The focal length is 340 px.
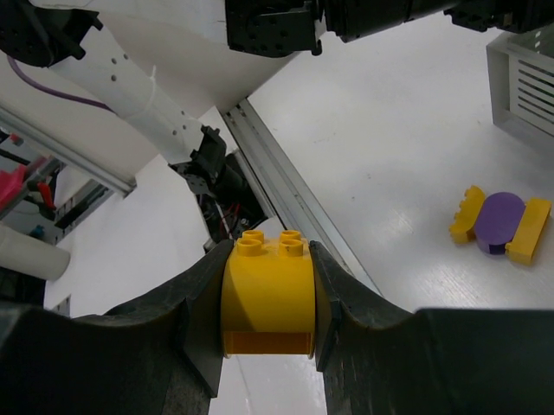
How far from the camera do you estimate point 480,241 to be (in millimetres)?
358

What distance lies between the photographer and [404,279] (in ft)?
1.33

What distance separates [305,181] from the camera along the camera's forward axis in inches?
22.23

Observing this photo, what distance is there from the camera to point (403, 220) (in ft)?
1.45

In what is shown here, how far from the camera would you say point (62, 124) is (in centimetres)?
70.1

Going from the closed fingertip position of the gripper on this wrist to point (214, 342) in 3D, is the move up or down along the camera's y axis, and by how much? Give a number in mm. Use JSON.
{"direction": "down", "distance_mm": 23}

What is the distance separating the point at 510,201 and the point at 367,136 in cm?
23.8

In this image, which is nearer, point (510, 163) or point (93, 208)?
point (510, 163)

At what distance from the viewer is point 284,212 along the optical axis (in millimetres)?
558

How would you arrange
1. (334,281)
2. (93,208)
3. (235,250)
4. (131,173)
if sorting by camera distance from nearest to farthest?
1. (334,281)
2. (235,250)
3. (131,173)
4. (93,208)

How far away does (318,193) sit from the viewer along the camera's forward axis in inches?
21.14

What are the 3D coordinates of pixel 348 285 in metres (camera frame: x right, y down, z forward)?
(0.018, 0.022, 0.094)

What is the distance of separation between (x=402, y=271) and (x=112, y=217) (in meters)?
0.70

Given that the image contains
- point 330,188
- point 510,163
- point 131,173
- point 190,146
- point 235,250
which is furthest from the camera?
point 131,173

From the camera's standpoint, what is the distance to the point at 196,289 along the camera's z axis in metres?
0.09

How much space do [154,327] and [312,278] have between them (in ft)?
0.21

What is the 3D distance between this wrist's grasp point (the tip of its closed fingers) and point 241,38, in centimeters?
21.0

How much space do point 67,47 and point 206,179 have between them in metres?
0.25

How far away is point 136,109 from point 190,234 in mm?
287

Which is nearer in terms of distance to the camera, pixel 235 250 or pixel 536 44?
pixel 235 250

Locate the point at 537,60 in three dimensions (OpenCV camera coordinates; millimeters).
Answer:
(233, -132, 308)

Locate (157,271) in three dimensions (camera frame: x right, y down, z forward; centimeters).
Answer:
(-24.0, 12.7, 64.2)

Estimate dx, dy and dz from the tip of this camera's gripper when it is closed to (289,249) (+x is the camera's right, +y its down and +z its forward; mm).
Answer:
(8, -3, -24)

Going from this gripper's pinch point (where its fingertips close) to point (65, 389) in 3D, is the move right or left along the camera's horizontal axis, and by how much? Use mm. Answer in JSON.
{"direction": "left", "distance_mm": 20}

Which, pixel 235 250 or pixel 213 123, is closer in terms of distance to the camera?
pixel 235 250

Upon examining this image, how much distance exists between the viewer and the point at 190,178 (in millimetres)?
532

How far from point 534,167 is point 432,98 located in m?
0.18
